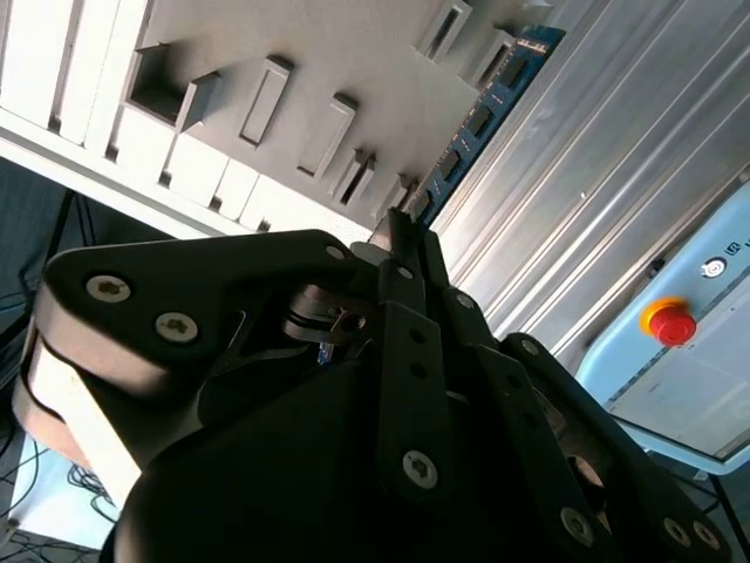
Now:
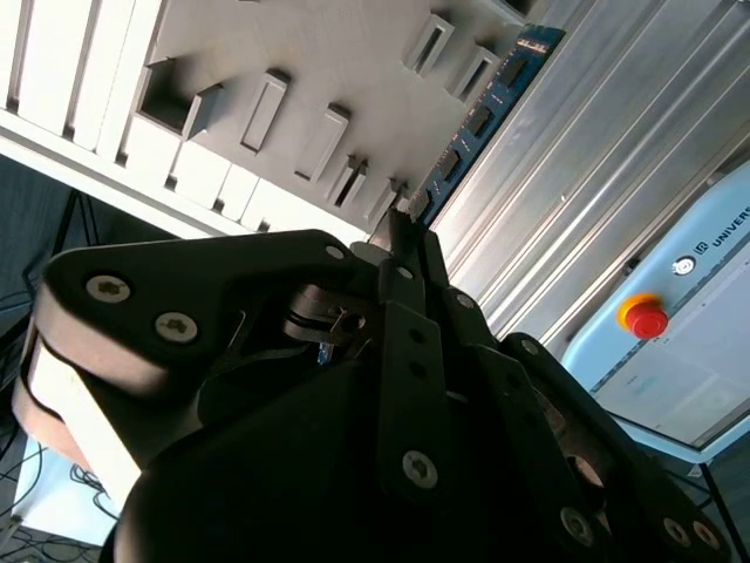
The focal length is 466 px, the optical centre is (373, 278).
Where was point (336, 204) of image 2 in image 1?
[342, 202]
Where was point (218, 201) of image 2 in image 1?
[215, 198]
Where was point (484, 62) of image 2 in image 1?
[504, 47]
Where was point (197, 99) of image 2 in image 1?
[191, 87]
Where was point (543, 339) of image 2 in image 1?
[559, 344]
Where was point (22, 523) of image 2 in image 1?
[20, 527]
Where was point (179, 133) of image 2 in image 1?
[173, 124]
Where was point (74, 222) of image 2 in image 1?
[70, 221]
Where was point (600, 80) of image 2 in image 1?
[627, 67]
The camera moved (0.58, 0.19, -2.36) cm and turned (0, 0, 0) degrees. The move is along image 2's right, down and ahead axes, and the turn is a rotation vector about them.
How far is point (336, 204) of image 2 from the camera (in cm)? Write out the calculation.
Match in image 1: (342, 202)
Lens distortion: small
Without the rotation = (342, 202) rotated by (0, 0, 0) degrees = (342, 202)
Shift in x = 342 − 336 = 6 px, too small to triangulate
Depth by eye ≈ 34.6 cm
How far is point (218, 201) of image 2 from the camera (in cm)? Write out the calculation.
Match in image 1: (215, 198)
Lens distortion: small
Without the rotation = (215, 198) rotated by (0, 0, 0) degrees = (215, 198)
Shift in x = 215 − 218 = -3 px, too small to triangulate
Depth by eye ≈ 37.5 cm
